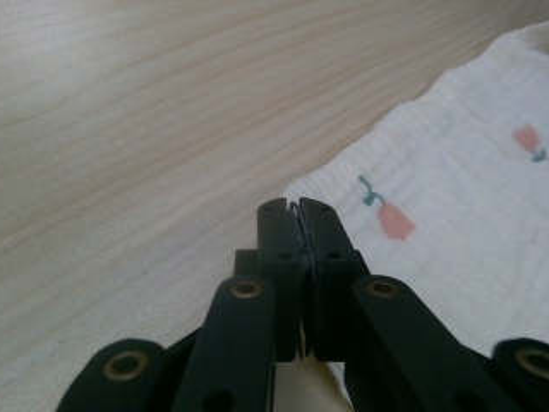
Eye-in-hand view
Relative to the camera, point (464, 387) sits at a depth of 48 millimeters.
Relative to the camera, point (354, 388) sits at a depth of 73 millimeters.
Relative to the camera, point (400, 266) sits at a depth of 134 millimeters.
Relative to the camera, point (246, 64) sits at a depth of 164 millimeters.
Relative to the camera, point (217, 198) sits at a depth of 126 millimeters.
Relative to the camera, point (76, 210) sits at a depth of 109 millimeters.
